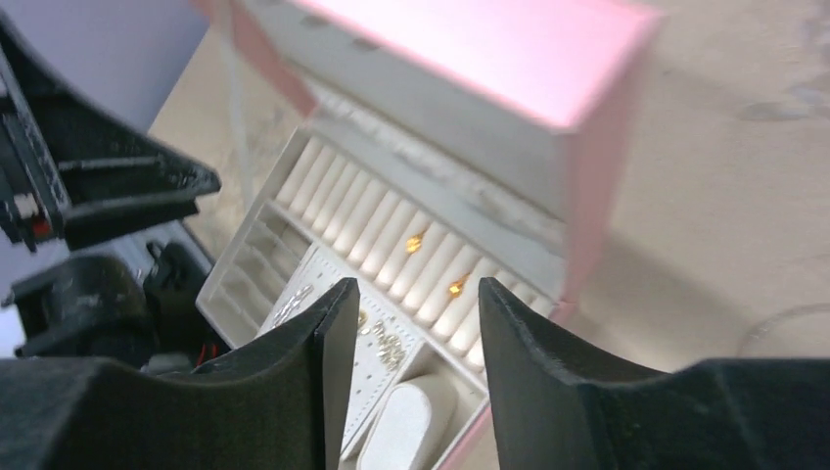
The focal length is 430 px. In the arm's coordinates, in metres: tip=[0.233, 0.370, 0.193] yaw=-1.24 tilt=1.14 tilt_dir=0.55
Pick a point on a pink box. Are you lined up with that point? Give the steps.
Pink box: at (502, 78)
Where the gripper would land if lowered straight down: (529, 306)
Gap right in the image ≈ 0.049 m, after correcting for the viewing angle (in raw pixels, the point is left of the landing spot)
Gap up in the image ≈ 0.031 m
Image right, in the arm's axes = (cos(yaw), sin(yaw)) = (cos(-1.24), sin(-1.24)) = (0.325, -0.946)
Image up, in the arm's axes = (-sin(yaw), cos(yaw)) = (0.946, 0.325)
Move = gap right × image right + gap up × image up = 0.049 × (0.325, -0.946) + 0.031 × (0.946, 0.325) = (0.045, -0.036) m
Target = tip + move = (0.233, 0.370) + (0.045, -0.036) = (0.278, 0.334) m
Distance to move = √(0.045² + (-0.036)²) = 0.058 m
Lined up (within 0.02 m)? 0.058 ≥ 0.02, so no
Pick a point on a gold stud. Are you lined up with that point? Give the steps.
Gold stud: at (456, 288)
Where the gripper would land if lowered straight down: (529, 306)
Gap right in the image ≈ -0.030 m
Gap up in the image ≈ 0.009 m
Image right, in the arm's axes = (cos(yaw), sin(yaw)) = (cos(-1.24), sin(-1.24)) = (0.325, -0.946)
Image up, in the arm's axes = (-sin(yaw), cos(yaw)) = (0.946, 0.325)
Move = gap right × image right + gap up × image up = -0.030 × (0.325, -0.946) + 0.009 × (0.946, 0.325) = (-0.001, 0.031) m
Target = tip + move = (0.233, 0.370) + (-0.001, 0.031) = (0.232, 0.401) m
Distance to move = √((-0.001)² + 0.031²) = 0.031 m
Lined up (within 0.02 m)? 0.031 ≥ 0.02, so no
